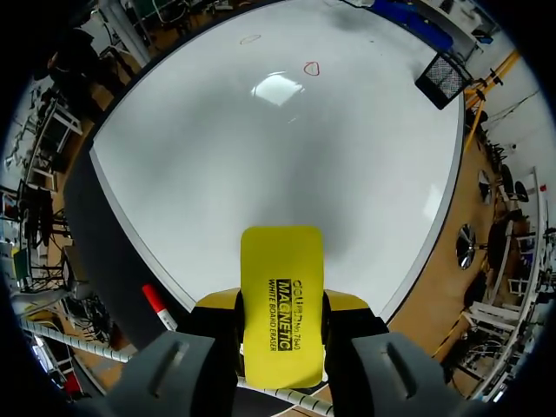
Prompt: Estimate the distance that separates the eraser at pixel x=280, y=296 and the marker at pixel x=158, y=306. Use cm.
Response: 18.1 cm

Prompt: Estimate the distance that separates the surface at x=411, y=195 and the surface at x=159, y=284. Use cm.
Response: 32.3 cm

Prompt: Estimate the distance that separates the surface at x=264, y=85 and the surface at x=406, y=246. Use cm.
Response: 26.9 cm

Prompt: Estimate the distance that separates the surface at x=382, y=123 and the surface at x=151, y=171. Use cm.
Response: 30.8 cm

Prompt: Check whether the distance from the camera to the surface at x=159, y=284 exceeds 30 cm. True or false?
Response: False

